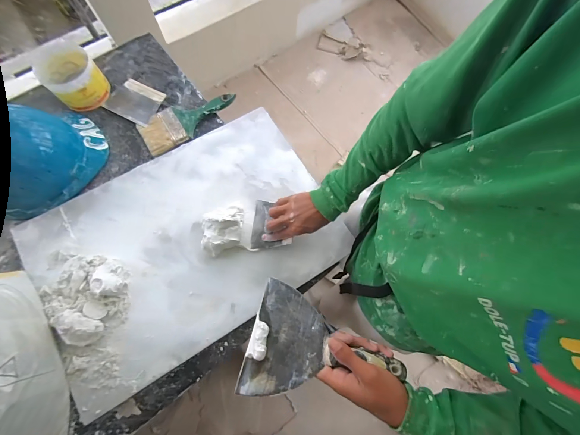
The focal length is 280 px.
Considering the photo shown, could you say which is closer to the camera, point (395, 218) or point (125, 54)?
point (395, 218)

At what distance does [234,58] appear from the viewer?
1.676 m

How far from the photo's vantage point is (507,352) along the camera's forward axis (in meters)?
0.249

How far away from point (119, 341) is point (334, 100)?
5.207ft

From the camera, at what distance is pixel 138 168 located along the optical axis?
0.619 meters

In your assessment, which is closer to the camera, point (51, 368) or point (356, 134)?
point (51, 368)

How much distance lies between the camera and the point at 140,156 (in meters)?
0.641

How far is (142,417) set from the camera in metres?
0.491

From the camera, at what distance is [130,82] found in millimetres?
691

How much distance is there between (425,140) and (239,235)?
0.372 meters

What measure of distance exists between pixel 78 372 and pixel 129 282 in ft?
0.561

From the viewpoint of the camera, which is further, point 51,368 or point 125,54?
point 125,54

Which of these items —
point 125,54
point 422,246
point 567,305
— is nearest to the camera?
point 567,305

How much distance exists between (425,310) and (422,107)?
0.262m

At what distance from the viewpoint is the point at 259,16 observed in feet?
4.943

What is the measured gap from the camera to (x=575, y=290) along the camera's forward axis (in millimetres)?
185

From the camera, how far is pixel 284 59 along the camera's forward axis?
1.719 metres

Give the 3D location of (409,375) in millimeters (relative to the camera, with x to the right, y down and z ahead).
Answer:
(568, 752, 1295)

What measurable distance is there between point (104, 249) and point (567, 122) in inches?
27.05

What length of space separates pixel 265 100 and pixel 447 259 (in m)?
1.523

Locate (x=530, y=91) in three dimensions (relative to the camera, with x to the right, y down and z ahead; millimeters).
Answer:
(188, -98, 215)

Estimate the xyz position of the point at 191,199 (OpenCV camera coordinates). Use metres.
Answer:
(-0.215, -0.040, 0.604)

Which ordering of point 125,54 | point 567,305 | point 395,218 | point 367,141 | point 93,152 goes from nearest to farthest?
point 567,305 → point 395,218 → point 367,141 → point 93,152 → point 125,54
